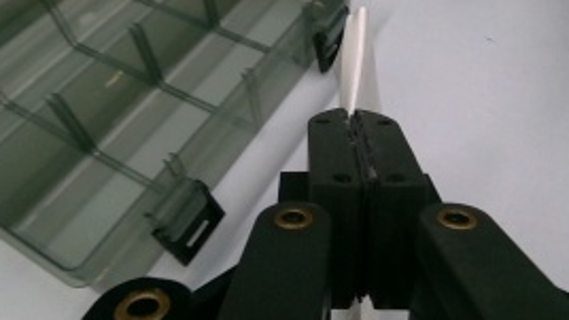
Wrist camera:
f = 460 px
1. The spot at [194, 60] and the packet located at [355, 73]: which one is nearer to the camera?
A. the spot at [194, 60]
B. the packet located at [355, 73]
B
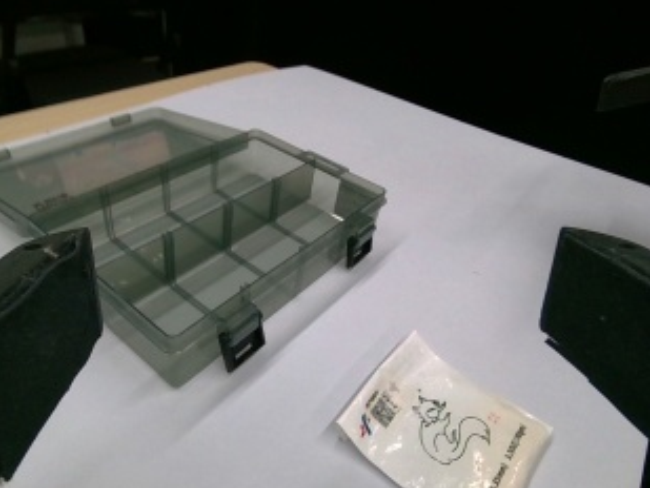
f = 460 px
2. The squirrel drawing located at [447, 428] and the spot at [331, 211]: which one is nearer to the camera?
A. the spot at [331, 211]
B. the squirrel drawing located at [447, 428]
B
